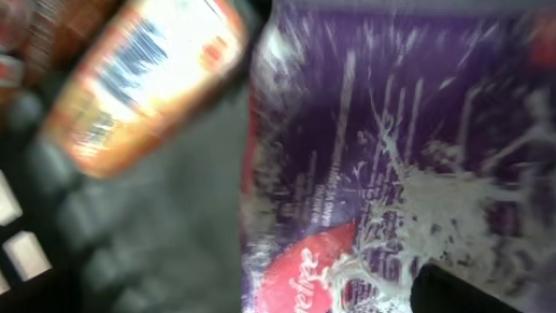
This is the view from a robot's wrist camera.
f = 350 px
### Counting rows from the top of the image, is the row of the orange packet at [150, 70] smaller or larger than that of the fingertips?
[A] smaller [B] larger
[A] smaller

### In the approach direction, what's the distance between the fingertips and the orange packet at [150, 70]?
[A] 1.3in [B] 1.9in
[A] 1.3in

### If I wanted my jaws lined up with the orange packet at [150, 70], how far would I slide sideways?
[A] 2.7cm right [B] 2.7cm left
[B] 2.7cm left

